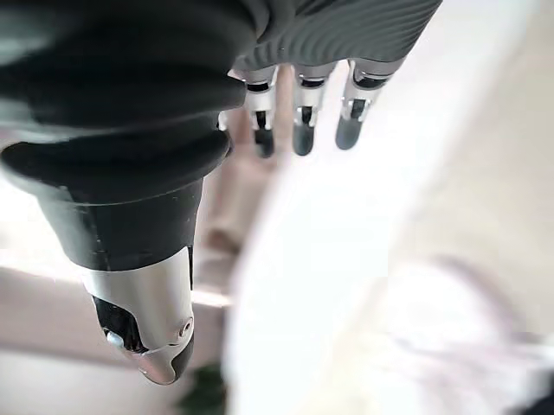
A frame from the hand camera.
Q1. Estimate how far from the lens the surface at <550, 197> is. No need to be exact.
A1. 32 cm

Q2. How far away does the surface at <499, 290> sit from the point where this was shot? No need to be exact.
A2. 35 cm

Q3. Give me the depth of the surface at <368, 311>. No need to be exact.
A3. 56 cm

